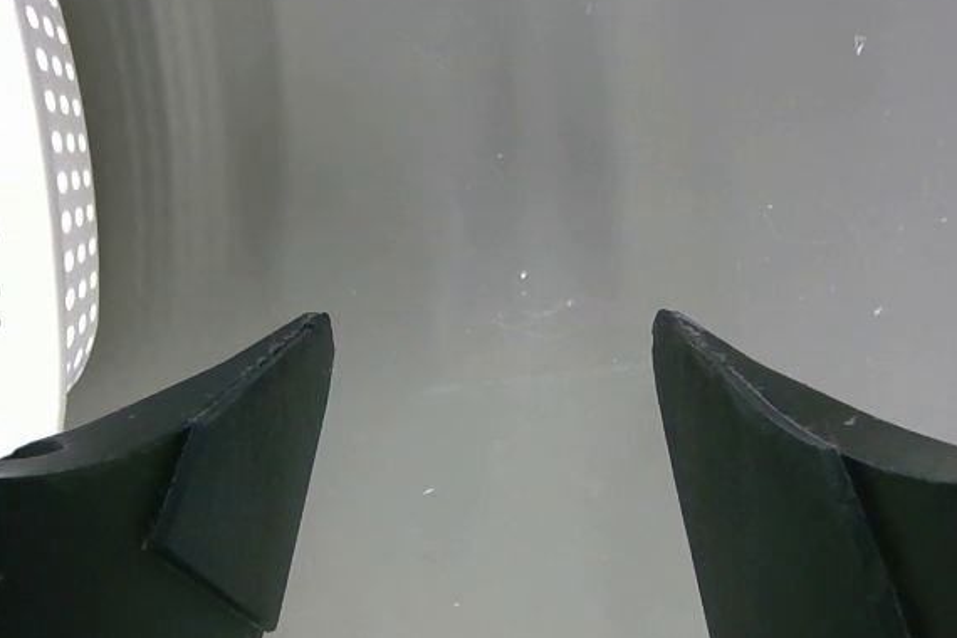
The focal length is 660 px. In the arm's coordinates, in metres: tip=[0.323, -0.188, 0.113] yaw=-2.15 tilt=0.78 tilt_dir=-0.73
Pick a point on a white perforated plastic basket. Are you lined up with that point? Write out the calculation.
White perforated plastic basket: at (44, 177)
Going straight down, the gripper lands at: (455, 270)
Gap right in the picture ≈ -0.098 m
Gap up in the picture ≈ 0.035 m
Picture right, in the arm's axes = (cos(yaw), sin(yaw)) = (cos(-2.15), sin(-2.15)) = (-0.547, -0.837)
Picture up, in the arm's axes = (-sin(yaw), cos(yaw)) = (0.837, -0.547)
Move = gap right * picture right + gap up * picture up = -0.098 * (-0.547, -0.837) + 0.035 * (0.837, -0.547) = (0.083, 0.063) m
Target = tip + move = (0.323, -0.188) + (0.083, 0.063) = (0.406, -0.125) m
Distance to move = sqrt(0.083^2 + 0.063^2) = 0.104 m
Lined up (within 0.02 m)? 0.104 >= 0.02, so no
